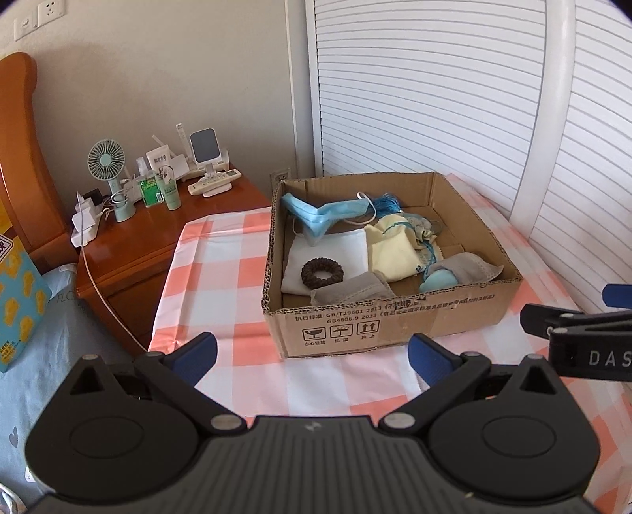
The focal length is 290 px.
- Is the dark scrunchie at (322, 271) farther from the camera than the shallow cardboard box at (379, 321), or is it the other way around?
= dark scrunchie
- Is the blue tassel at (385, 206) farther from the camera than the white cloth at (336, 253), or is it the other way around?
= blue tassel
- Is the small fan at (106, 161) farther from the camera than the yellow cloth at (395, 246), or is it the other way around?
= small fan
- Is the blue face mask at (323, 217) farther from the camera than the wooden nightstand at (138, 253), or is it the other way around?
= wooden nightstand
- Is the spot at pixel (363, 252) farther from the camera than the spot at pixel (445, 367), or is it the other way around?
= spot at pixel (363, 252)
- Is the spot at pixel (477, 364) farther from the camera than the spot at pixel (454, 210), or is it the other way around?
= spot at pixel (454, 210)
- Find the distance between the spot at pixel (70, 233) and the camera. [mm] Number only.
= 555
